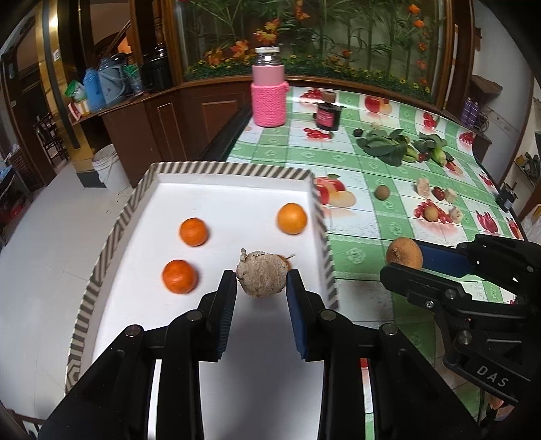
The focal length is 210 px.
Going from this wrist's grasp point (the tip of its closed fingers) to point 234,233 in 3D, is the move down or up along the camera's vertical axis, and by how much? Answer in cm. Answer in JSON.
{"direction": "up", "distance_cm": 2.3}

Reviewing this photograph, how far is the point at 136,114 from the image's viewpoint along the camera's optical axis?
1033 mm

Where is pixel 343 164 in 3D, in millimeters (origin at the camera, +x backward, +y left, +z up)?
(-336, -144, 100)

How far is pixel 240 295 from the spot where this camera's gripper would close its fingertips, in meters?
0.067

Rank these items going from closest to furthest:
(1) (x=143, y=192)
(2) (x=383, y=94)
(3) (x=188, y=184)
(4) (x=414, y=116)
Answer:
(1) (x=143, y=192)
(3) (x=188, y=184)
(4) (x=414, y=116)
(2) (x=383, y=94)

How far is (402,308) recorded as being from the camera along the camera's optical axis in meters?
0.168

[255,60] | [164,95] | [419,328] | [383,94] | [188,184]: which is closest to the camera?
[419,328]

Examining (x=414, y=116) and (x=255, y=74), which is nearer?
(x=255, y=74)

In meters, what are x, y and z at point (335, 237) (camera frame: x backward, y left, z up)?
(-0.236, -0.088, -0.019)

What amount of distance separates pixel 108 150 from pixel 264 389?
194.8cm

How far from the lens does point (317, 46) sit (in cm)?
88.2

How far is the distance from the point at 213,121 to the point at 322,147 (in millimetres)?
1106

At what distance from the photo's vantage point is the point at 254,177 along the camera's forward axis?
0.892 ft

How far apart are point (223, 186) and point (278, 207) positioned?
82mm

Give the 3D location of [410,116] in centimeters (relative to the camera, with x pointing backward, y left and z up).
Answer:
(-45.0, -45.6, 31.9)

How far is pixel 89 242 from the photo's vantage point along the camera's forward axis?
3.816 ft

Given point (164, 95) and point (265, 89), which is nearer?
point (265, 89)

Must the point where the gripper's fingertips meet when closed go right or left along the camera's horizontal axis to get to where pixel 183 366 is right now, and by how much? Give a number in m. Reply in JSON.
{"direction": "left", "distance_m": 0.024}

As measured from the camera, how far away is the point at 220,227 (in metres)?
0.237

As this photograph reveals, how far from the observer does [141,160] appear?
1.316 meters

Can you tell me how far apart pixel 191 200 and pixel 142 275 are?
11.7 cm

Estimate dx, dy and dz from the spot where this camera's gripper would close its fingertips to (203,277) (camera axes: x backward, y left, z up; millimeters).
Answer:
(-65, 56, -20)

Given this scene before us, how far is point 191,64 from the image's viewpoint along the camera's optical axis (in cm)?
101.0

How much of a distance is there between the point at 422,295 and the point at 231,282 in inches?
4.07

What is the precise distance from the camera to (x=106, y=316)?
0.498 ft

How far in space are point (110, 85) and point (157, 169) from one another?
50.56 inches

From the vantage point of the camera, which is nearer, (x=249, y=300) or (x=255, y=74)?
(x=249, y=300)
